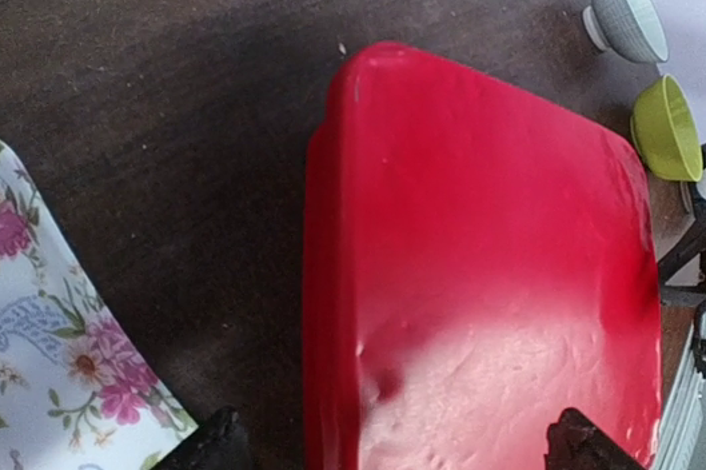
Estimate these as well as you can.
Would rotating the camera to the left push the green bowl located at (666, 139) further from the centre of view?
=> Yes
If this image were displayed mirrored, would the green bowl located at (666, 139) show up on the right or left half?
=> Left
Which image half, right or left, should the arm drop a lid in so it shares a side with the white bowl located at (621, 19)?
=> Right
